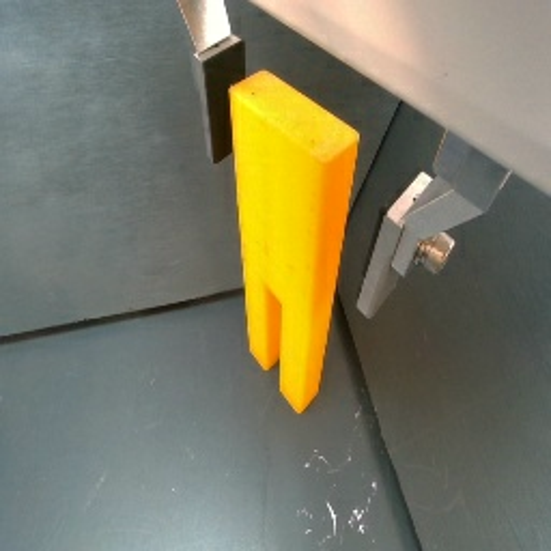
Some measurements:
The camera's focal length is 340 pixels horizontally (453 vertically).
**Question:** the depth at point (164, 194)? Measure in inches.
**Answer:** It's 9.9 in away.

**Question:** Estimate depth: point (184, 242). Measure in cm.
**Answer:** Depth: 25.8 cm.

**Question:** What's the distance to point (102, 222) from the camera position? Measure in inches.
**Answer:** Roughly 9.7 in from the viewpoint.

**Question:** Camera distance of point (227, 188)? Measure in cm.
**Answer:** Around 25.7 cm.

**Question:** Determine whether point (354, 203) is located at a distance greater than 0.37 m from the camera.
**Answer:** No.

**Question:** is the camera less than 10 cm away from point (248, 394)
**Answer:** No.

